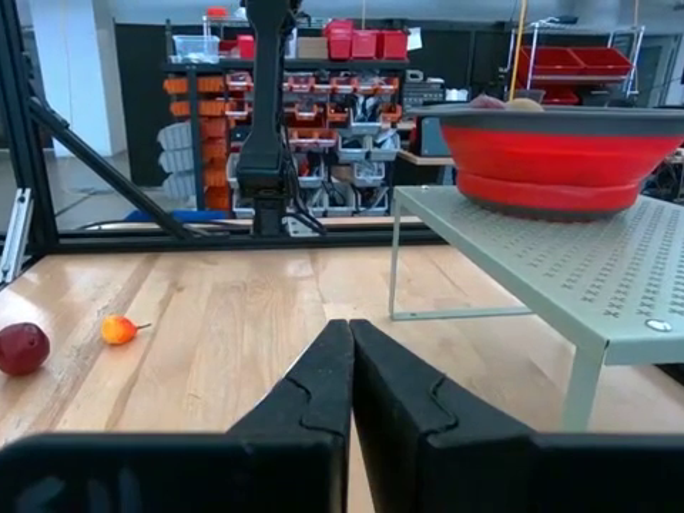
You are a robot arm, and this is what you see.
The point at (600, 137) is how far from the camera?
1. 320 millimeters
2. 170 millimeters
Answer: 1. 320 millimeters
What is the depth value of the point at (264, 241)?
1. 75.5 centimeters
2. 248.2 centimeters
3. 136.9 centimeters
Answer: 1. 75.5 centimeters
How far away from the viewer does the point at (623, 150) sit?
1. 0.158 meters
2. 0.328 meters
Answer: 2. 0.328 meters
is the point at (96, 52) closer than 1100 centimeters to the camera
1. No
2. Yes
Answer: 2. Yes
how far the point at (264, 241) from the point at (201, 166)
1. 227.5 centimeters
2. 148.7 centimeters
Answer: 1. 227.5 centimeters
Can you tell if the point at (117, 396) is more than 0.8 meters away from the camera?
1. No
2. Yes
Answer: 1. No
